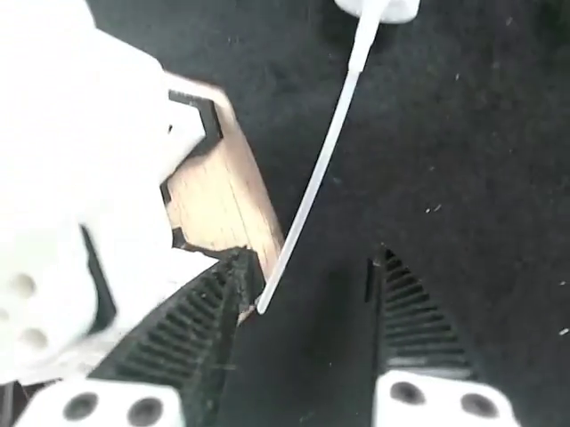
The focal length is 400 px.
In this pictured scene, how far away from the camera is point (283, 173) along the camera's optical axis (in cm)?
13.0

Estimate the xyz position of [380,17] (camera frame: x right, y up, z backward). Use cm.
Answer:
(2.5, 5.6, -11.4)

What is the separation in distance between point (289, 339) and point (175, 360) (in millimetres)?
63

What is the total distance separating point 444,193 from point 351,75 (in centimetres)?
4.8

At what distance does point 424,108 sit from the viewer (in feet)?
0.404

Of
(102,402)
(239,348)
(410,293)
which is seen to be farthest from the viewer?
(239,348)

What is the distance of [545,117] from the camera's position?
12.3 centimetres

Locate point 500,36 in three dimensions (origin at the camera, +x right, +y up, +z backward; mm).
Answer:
(61, 52, -118)

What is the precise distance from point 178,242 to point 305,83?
0.067 metres

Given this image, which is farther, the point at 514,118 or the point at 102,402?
the point at 514,118

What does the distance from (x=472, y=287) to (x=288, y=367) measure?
0.230 ft

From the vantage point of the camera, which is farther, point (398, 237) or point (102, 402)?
point (398, 237)

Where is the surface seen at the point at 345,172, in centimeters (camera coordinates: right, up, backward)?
(1.7, 1.3, -12.9)

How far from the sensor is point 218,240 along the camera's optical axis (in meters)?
0.138

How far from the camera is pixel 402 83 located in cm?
12.2

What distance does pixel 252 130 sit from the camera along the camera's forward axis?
5.00 inches

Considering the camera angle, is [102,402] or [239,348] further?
[239,348]

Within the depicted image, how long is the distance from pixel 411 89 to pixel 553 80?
4.2cm

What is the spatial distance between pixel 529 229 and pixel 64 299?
13.2 cm

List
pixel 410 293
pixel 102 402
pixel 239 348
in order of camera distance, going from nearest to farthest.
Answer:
pixel 102 402 → pixel 410 293 → pixel 239 348

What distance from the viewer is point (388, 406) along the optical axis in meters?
0.075

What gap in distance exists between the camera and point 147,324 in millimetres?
92

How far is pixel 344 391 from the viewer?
5.76 inches
